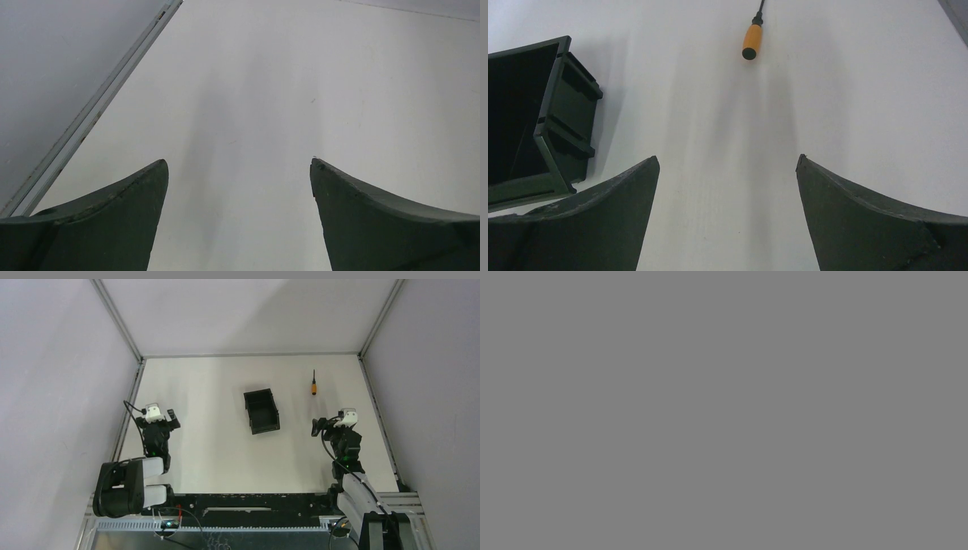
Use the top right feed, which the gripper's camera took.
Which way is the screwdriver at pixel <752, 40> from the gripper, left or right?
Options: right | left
right
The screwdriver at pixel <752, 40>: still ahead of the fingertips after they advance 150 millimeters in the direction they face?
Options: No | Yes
Yes
